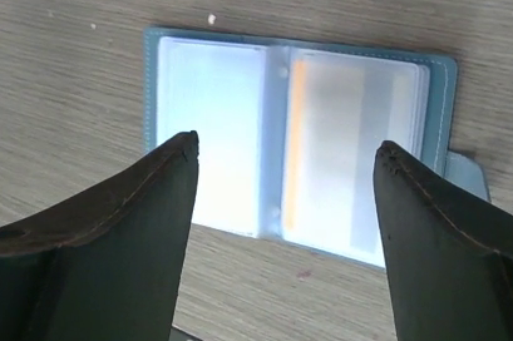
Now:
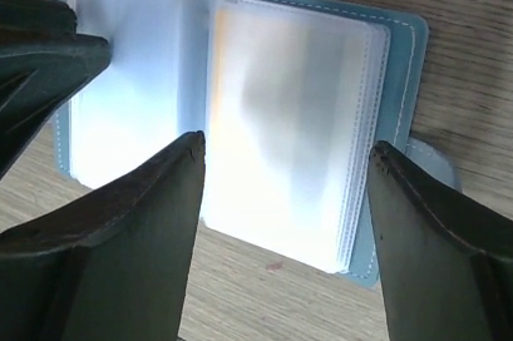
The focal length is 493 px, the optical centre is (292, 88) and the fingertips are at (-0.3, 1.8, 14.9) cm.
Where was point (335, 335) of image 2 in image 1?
[355, 333]
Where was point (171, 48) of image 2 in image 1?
[254, 94]
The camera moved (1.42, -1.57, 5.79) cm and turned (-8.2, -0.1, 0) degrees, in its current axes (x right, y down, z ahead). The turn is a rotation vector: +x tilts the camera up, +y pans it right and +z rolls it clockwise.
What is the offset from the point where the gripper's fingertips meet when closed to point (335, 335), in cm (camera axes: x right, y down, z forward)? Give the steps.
Match in image 1: (355, 333)
Lens distortion: small
Without the rotation = (355, 333) rotated by (8.2, 0.1, 0) degrees = (352, 250)
Parallax in y = 250 − 335 = -85 px
Pixels from centre = 250 − 88 = 162 px
Depth = (focal length × move down − pixels from centre × move ahead) ÷ parallax = (493 × (-1.57) − 162 × 5.79) ÷ (-85) = (-774.01 − 937.98) ÷ (-85) = -1711.99 ÷ (-85) = 20.1 cm
Right of the camera = (x − centre x) × depth ÷ focal length = (335 − 292) × 20.1 ÷ 493 = 1.8 cm
Down from the camera = (y − centre y) × depth ÷ focal length = (335 − 88) × 20.1 ÷ 493 = 10.1 cm
From the fingertips = (right, down, depth) − fingertips = (1.8, 10.1, 20.1) − (-0.3, 1.8, 14.9) = (2.1, 8.3, 5.2) cm
Between the fingers? no
